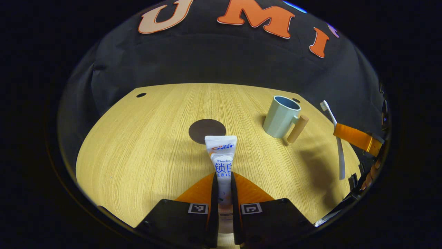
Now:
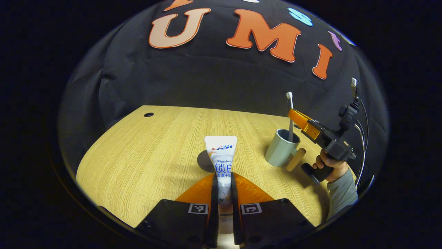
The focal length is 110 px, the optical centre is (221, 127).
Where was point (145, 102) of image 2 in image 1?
[137, 84]
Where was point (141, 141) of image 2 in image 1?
[132, 121]
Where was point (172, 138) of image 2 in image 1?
[163, 113]
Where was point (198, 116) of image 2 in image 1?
[191, 90]
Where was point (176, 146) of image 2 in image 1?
[167, 120]
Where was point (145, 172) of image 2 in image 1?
[135, 150]
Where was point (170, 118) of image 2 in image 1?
[162, 95]
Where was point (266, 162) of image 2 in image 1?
[264, 133]
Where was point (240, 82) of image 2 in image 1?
[234, 55]
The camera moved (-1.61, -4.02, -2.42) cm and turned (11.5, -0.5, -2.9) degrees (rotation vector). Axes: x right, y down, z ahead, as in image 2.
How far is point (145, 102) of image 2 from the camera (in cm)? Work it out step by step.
In image 1: (137, 84)
Lens distortion: too large to triangulate
Depth by eye ≈ 59.4 cm
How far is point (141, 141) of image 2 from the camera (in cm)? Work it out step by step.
In image 1: (132, 121)
Lens distortion: too large to triangulate
Depth by eye ≈ 31.7 cm
